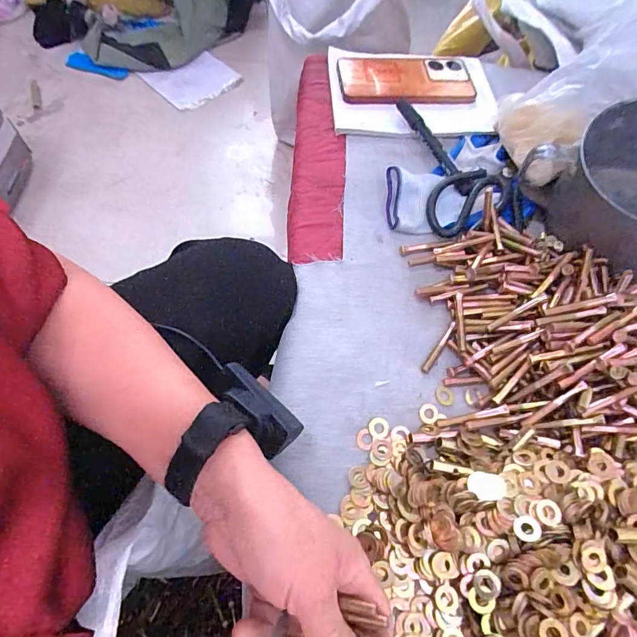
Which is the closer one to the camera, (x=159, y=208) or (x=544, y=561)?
(x=544, y=561)

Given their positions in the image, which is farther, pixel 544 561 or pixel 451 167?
pixel 451 167

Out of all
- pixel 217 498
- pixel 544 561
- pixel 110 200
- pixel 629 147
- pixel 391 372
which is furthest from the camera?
pixel 110 200

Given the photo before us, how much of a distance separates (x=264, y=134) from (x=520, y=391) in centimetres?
89.5

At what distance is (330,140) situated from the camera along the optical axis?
484mm

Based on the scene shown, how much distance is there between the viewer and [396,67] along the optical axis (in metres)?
0.522

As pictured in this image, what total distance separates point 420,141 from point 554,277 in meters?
0.211

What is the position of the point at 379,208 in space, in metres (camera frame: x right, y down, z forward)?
(0.063, -0.114, 0.445)

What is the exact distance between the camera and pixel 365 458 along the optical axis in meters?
0.338

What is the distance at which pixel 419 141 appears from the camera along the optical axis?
1.568ft

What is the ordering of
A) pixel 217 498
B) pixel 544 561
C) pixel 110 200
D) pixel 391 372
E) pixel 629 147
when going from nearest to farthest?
pixel 217 498 < pixel 544 561 < pixel 391 372 < pixel 629 147 < pixel 110 200

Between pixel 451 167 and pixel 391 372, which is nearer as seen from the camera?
pixel 391 372

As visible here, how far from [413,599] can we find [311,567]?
118 mm

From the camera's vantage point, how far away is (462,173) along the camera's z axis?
45.6cm

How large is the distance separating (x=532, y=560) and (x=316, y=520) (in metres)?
0.160

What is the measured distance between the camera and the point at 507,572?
0.955ft

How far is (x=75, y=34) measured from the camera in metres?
0.945

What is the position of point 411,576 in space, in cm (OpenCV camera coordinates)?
(6.5, 18.1, 30.2)

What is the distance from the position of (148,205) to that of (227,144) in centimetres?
26.7

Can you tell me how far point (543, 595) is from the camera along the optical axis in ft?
0.925

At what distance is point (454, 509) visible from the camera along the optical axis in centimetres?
31.1

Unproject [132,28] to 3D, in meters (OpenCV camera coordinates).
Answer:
(-0.429, -0.667, 0.989)

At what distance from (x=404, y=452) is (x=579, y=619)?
0.148 metres
